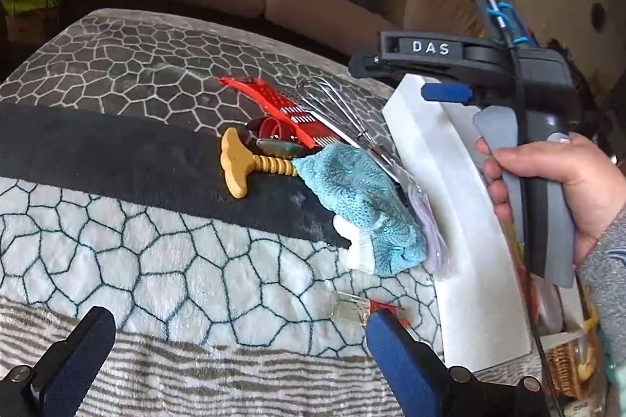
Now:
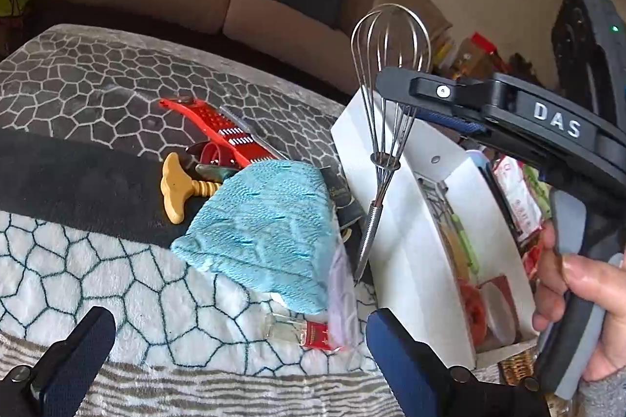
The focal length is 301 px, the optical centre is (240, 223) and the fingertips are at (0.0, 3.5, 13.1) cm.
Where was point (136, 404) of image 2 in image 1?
[195, 385]
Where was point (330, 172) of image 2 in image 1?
[385, 151]
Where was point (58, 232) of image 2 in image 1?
[113, 207]
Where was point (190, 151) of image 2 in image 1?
[248, 127]
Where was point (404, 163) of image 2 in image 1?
[461, 147]
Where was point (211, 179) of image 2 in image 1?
[272, 154]
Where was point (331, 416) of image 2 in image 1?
[389, 400]
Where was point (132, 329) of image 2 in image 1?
[194, 306]
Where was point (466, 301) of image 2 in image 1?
[524, 286]
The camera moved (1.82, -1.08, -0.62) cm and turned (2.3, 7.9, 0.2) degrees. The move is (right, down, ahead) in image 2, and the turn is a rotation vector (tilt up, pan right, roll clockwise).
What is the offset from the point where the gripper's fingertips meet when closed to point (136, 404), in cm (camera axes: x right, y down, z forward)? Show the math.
In image 1: (195, 385)
Lens distortion: too large to triangulate
Depth ≈ 15.9 cm
Right of the camera ≈ -6.6 cm
Down from the camera ≈ 11.5 cm
Offset = (right, down, depth) - fingertips = (-6.6, 11.5, 15.9) - (0.0, 3.5, 13.1) = (-6.6, 8.0, 2.8) cm
Would closing now pinch that exact spot? no
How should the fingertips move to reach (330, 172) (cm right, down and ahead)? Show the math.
In image 1: (385, 151)
Lens distortion: too large to triangulate
Depth ≈ 34.1 cm
Right of the camera ≈ 10.6 cm
Down from the camera ≈ -6.1 cm
Offset = (right, down, depth) - fingertips = (10.6, -6.1, 34.1) - (0.0, 3.5, 13.1) = (10.6, -9.6, 21.0) cm
Would closing now pinch that exact spot? no
